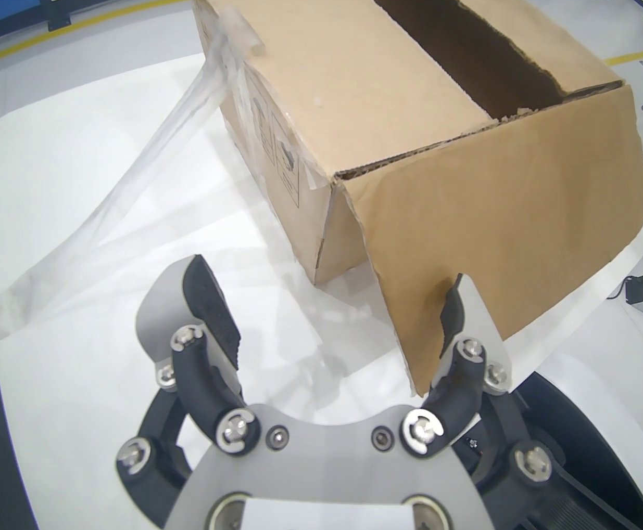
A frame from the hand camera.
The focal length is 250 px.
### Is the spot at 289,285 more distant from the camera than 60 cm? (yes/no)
no

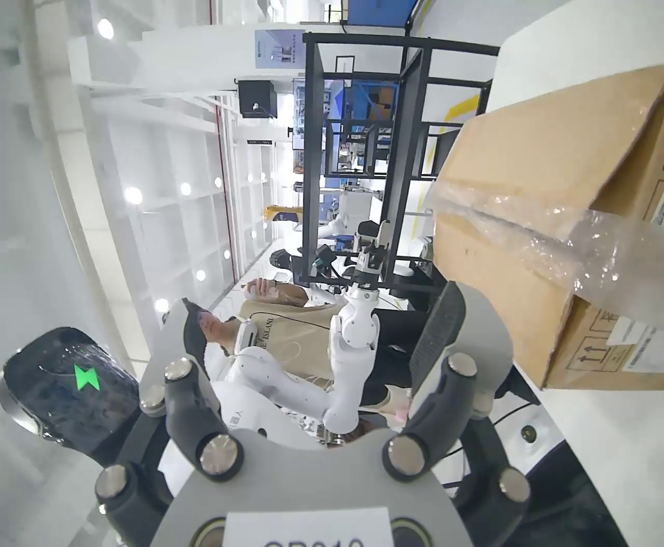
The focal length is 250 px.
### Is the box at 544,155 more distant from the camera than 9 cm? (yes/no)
yes

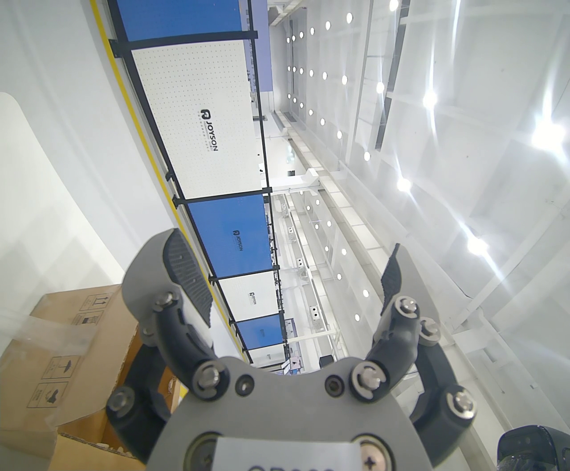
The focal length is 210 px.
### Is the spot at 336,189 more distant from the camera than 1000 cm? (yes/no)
no

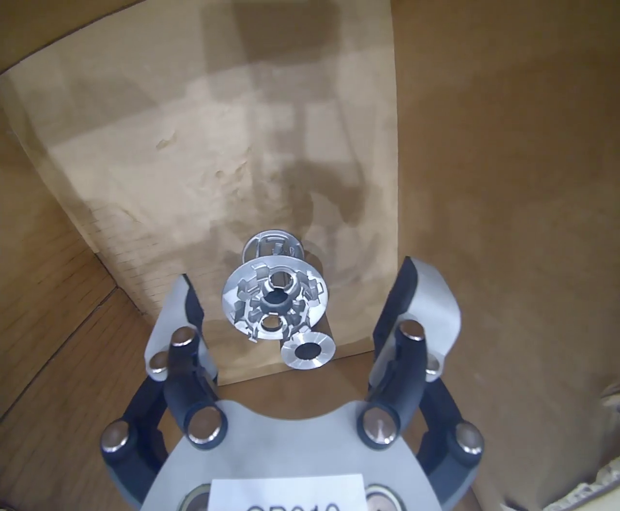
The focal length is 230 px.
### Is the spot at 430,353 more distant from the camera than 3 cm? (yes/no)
yes

